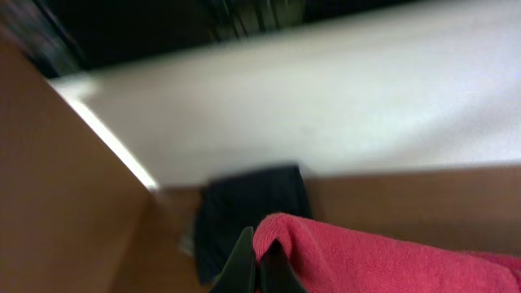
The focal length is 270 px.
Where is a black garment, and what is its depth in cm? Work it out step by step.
Position in the image: (242, 198)
Edge pixels: (194, 242), (299, 176)
Apparent size = √((299 - 194)² + (242 - 176)²) = 124 px
Physical size ≈ 30.5 cm
Distance from the camera = focal length · physical size / apparent size = 270 · 30.5 / 124 = 66.4 cm
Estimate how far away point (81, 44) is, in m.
0.568
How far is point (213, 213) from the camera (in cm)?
64.6
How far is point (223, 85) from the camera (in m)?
0.553
